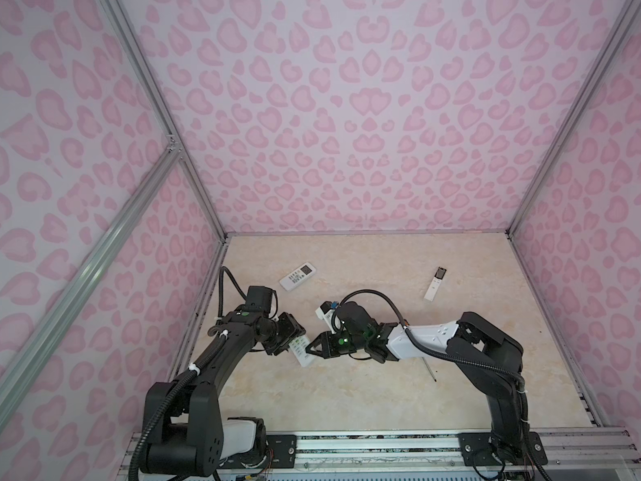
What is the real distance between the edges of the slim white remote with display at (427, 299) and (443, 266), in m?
0.145
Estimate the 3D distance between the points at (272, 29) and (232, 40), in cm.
10.5
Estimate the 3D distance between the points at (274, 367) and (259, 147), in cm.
68.5
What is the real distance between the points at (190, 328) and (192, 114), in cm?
66.9
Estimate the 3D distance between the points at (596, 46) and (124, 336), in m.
1.409
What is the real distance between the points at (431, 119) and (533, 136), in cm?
33.6
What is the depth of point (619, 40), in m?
0.745
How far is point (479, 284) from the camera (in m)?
1.083
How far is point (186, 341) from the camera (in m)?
0.976
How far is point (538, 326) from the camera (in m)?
0.974
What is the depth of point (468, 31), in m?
0.769
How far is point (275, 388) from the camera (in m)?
0.847
